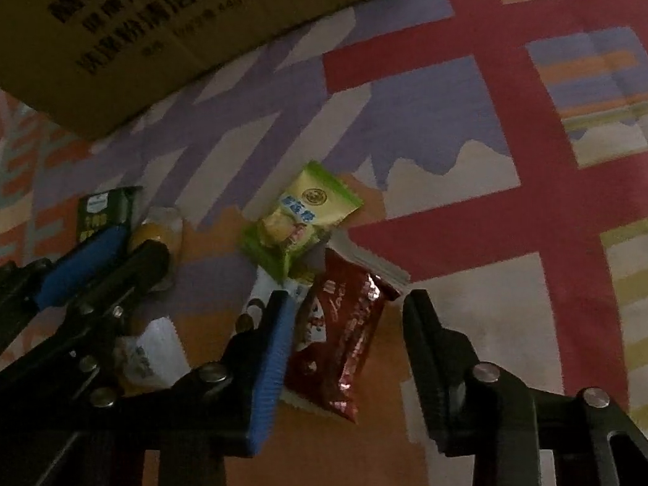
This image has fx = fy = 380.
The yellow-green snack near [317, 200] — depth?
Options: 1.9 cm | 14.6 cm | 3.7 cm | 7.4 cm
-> 14.6 cm
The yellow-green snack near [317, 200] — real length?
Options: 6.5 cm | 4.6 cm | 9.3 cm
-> 4.6 cm
